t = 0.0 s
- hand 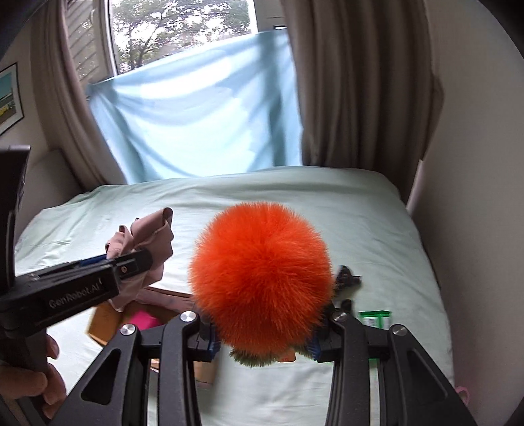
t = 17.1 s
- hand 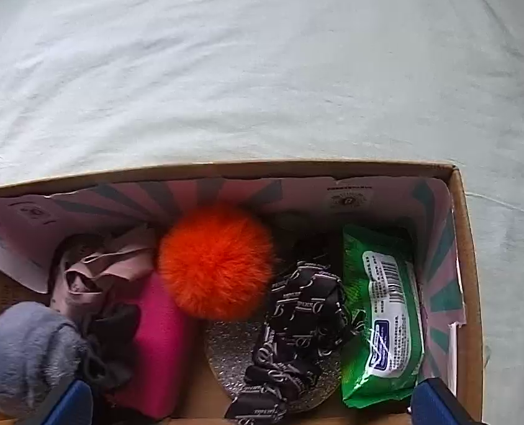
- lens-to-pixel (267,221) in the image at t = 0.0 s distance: 0.08 m
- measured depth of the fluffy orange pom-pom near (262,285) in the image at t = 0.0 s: 0.07 m
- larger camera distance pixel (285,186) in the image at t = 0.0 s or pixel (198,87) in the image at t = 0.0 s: pixel (198,87) in the image at t = 0.0 s
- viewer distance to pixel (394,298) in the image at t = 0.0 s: 0.36 m
